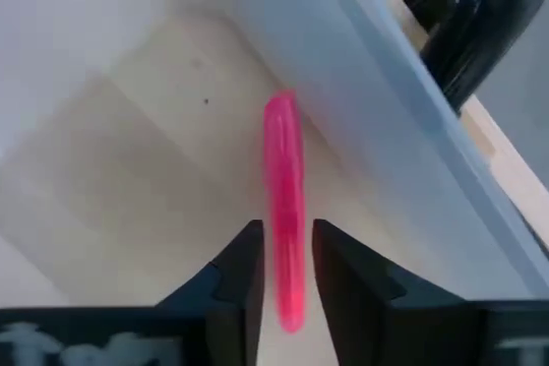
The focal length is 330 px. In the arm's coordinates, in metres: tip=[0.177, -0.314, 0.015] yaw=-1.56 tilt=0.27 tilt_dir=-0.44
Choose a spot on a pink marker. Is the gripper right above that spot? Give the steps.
Pink marker: at (285, 203)
Spot straight below the gripper: (286, 225)
Offset right in the image ≈ -0.001 m
Offset up in the image ≈ 0.008 m
Image right, in the arm's axes = (cos(yaw), sin(yaw)) = (cos(-1.56), sin(-1.56)) = (0.011, -1.000)
Image up, in the arm's axes = (-sin(yaw), cos(yaw)) = (1.000, 0.011)
Move = offset right × image right + offset up × image up = -0.001 × (0.011, -1.000) + 0.008 × (1.000, 0.011) = (0.008, 0.001) m
Target = tip + move = (0.177, -0.314) + (0.008, 0.001) = (0.185, -0.313) m
Length of the move = √(0.008² + 0.001²) = 0.008 m
Lined up (within 0.02 m)? 0.008 < 0.02, so yes
